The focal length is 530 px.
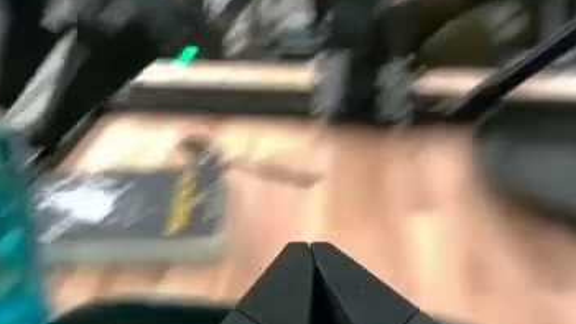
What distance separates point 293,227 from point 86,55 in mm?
296

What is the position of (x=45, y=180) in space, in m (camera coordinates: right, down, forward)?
(-0.261, 0.020, 0.560)

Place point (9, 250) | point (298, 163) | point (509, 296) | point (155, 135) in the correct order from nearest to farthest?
1. point (9, 250)
2. point (509, 296)
3. point (298, 163)
4. point (155, 135)

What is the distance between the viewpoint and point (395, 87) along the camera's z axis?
696mm

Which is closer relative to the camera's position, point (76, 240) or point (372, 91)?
point (76, 240)

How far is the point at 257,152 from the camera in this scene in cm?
64.9

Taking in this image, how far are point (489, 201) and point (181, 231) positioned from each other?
0.317 meters

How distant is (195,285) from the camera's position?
45.7cm

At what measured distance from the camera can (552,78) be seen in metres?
0.797

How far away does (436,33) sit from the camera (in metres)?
1.604

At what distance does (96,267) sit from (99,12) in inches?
10.88

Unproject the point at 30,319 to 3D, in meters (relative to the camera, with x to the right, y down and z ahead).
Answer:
(-0.202, 0.124, 0.404)

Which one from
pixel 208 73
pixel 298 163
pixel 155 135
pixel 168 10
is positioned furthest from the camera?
pixel 208 73

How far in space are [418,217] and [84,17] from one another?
0.380 meters

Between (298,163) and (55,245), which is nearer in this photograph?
(55,245)

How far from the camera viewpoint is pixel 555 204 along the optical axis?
1.707 ft

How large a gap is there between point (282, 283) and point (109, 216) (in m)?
0.457

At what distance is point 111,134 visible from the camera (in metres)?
0.687

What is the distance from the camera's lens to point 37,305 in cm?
40.7

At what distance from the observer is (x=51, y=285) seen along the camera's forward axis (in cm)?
45.2

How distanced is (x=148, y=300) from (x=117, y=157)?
24.9cm

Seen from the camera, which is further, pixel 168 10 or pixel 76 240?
pixel 76 240

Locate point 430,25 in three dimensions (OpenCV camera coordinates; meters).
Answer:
(0.451, -0.434, 1.728)
